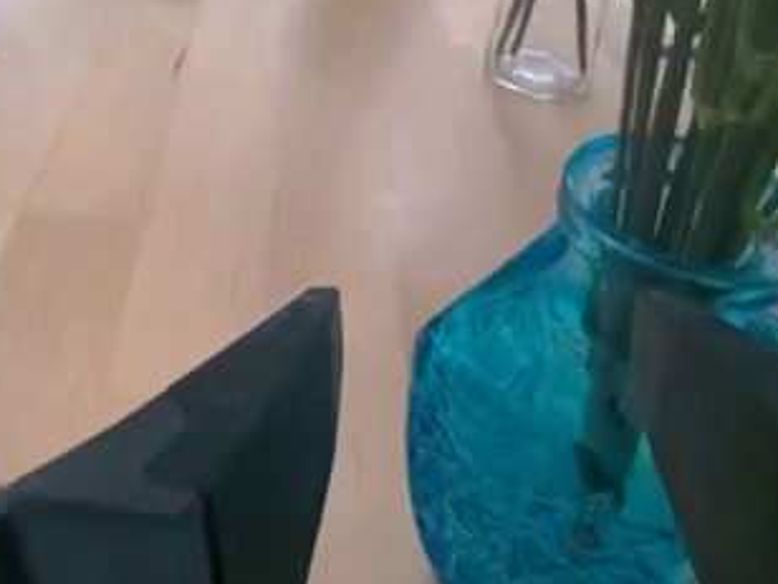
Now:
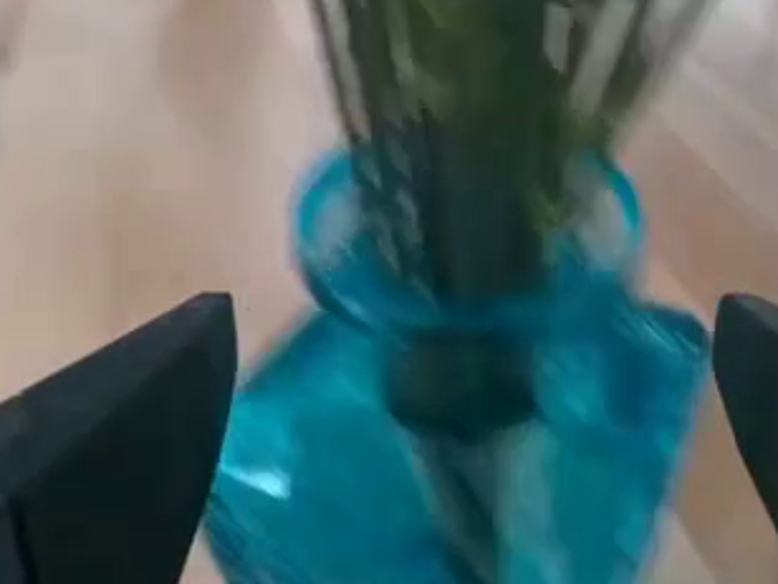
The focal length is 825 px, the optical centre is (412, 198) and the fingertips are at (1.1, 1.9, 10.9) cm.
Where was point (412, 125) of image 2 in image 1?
[677, 137]
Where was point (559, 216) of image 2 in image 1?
[765, 226]
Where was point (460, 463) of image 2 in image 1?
[617, 380]
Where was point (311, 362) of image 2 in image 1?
[536, 269]
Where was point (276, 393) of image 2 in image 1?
[497, 289]
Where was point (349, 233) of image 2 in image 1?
[596, 192]
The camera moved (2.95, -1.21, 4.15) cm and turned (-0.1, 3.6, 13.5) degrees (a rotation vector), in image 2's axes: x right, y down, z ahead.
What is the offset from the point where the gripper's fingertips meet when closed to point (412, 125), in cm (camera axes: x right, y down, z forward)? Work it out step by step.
Match in image 1: (677, 137)
Lens distortion: small
Corrected for the turn = (677, 137) rotated by (0.1, -3.6, -13.5) degrees = (600, 83)
Shift in x = 600 − 412 = 188 px
Pixels from centre = 600 − 412 = 188 px
Depth = (focal length × move right − pixels from centre × move ahead) ÷ shift = (825 × 2.95 − 188 × 4.15) ÷ 188 = (2433.75 − 780.2) ÷ 188 = 1653.55 ÷ 188 = 8.8 cm
Right of the camera = (x − centre x) × depth ÷ focal length = (412 − 412) × 8.8 ÷ 825 = 0.0 cm
Down from the camera = (y − centre y) × depth ÷ focal length = (125 − 198) × 8.8 ÷ 825 = -0.8 cm
From the fingertips = (right, down, depth) − fingertips = (0.0, -0.8, 8.8) − (1.1, 1.9, 10.9) = (-1.1, -2.7, -2.1) cm
Between the fingers? no
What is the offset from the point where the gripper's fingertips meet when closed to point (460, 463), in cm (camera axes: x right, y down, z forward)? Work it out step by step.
Match in image 1: (617, 380)
Lens distortion: small
Corrected for the turn = (617, 380) rotated by (0.1, -3.6, -13.5) degrees = (599, 330)
Shift in x = 599 − 460 = 139 px
Pixels from centre = 599 − 412 = 187 px
Depth = (focal length × move right − pixels from centre × move ahead) ÷ shift = (825 × 2.95 − 187 × 4.15) ÷ 139 = (2433.75 − 776.05) ÷ 139 = 1657.7 ÷ 139 = 11.9 cm
Right of the camera = (x − centre x) × depth ÷ focal length = (460 − 412) × 11.9 ÷ 825 = 0.7 cm
Down from the camera = (y − centre y) × depth ÷ focal length = (463 − 198) × 11.9 ÷ 825 = 3.8 cm
From the fingertips = (right, down, depth) − fingertips = (0.7, 3.8, 11.9) − (1.1, 1.9, 10.9) = (-0.4, 1.9, 1.0) cm
Between the fingers? no
